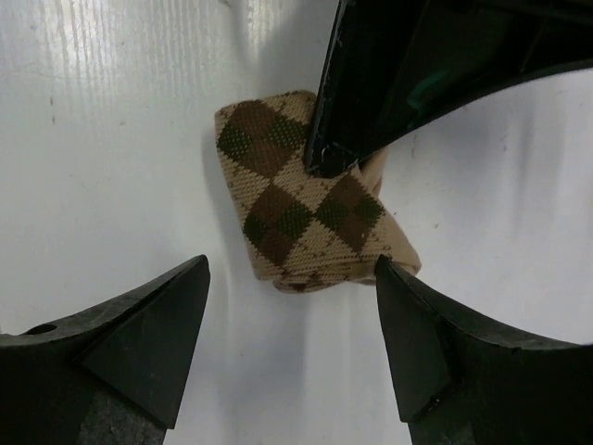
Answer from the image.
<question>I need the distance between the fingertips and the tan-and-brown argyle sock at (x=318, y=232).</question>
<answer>0.7in.</answer>
